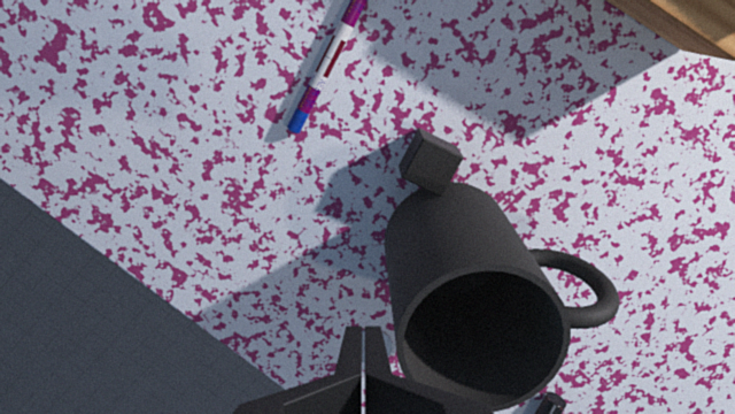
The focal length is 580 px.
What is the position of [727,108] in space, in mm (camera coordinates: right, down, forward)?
(195, -53, 316)

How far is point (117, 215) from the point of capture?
330 mm

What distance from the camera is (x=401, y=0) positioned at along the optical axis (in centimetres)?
29.3

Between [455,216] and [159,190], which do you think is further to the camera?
[159,190]

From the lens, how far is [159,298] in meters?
1.156

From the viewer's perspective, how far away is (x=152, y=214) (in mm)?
330

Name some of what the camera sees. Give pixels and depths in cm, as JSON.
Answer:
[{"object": "cube", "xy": [430, 162], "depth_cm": 29.8}, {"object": "pen", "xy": [326, 64], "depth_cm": 29.6}, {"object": "mug", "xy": [480, 313], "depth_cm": 32.2}]

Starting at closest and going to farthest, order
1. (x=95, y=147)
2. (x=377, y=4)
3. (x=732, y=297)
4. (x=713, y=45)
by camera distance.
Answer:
(x=713, y=45)
(x=377, y=4)
(x=95, y=147)
(x=732, y=297)

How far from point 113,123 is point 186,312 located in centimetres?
11.8

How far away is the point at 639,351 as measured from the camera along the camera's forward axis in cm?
37.0

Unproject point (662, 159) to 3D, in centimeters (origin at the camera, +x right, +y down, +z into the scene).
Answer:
(16.4, -2.7, 32.5)

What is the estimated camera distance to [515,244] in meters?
0.259

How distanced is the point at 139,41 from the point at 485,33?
0.176m

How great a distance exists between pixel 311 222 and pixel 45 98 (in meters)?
0.154

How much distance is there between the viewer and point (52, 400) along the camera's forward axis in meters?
1.237

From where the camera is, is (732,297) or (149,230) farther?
(732,297)

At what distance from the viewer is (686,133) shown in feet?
1.051

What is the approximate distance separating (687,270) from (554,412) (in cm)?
11.9
